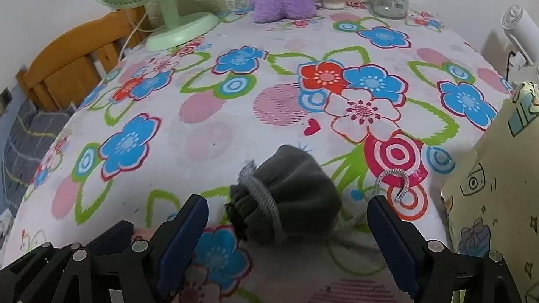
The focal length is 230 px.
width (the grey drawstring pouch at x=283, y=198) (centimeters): 5.7
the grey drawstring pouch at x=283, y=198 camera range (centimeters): 11.4
